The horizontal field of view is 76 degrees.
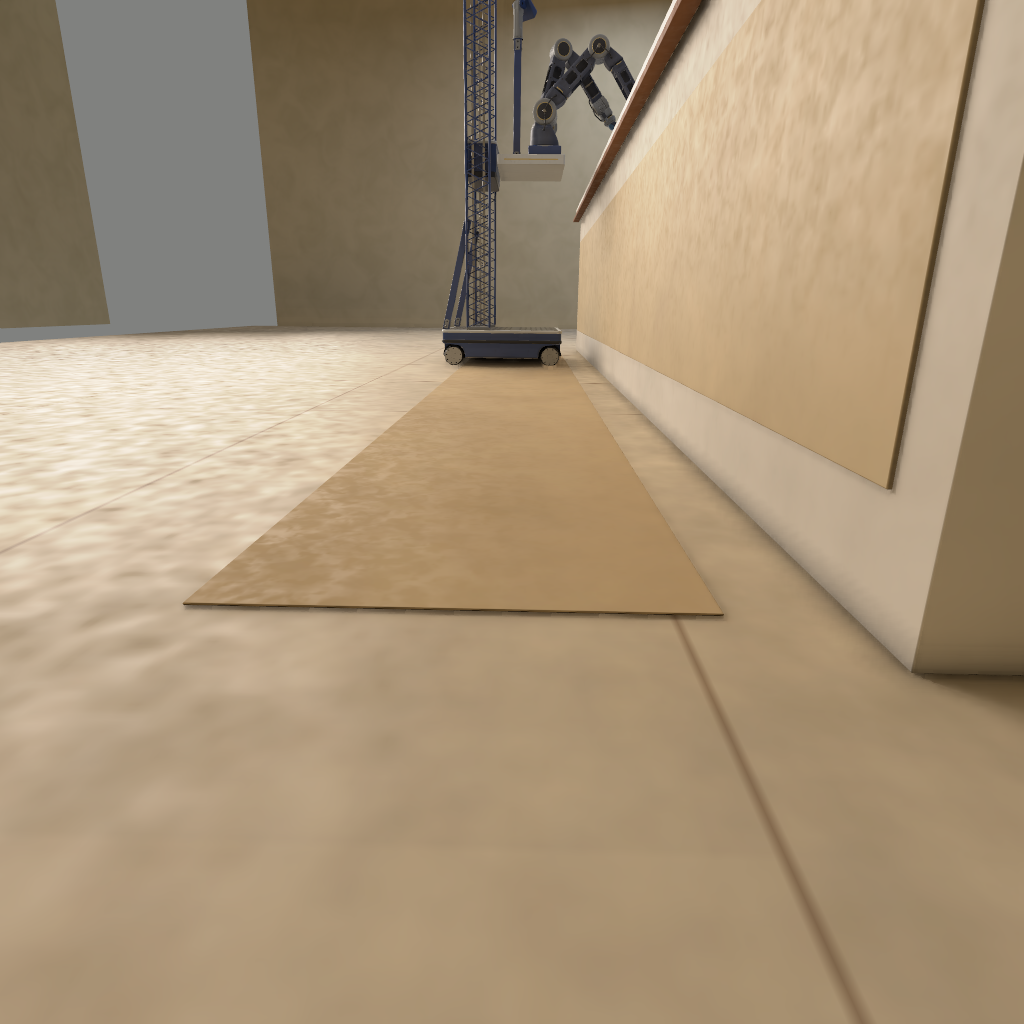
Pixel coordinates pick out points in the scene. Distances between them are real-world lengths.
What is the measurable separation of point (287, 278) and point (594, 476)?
363.79 inches

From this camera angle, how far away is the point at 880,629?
60.4 cm

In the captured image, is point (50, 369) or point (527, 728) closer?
point (527, 728)

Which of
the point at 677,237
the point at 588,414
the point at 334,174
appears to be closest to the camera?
the point at 677,237

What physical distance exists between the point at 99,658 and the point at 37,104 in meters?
10.82

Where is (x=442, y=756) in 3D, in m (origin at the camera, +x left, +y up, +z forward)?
(0.048, -0.168, 0.448)

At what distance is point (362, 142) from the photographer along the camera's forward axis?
8638 millimetres

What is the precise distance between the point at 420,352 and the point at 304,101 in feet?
20.84

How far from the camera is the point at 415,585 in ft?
2.33

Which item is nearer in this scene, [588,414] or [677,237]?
[677,237]

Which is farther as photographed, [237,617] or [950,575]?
[237,617]

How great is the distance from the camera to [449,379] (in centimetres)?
271.6

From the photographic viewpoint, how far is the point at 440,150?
8.64 m

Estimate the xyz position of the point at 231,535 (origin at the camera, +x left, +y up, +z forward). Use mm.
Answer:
(375, -31, 872)

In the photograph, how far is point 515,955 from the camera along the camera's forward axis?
0.31 metres

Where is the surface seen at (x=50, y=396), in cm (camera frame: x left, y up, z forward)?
(152.2, 38.1, 214.9)

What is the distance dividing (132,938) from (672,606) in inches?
19.93

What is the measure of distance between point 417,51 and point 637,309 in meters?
8.37

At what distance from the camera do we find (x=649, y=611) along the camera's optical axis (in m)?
0.66

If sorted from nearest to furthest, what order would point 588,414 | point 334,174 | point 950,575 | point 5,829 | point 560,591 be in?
point 5,829 < point 950,575 < point 560,591 < point 588,414 < point 334,174

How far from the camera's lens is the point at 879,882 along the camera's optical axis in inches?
13.87

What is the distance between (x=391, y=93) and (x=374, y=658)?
9.76 metres

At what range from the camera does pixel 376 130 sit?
28.183 ft
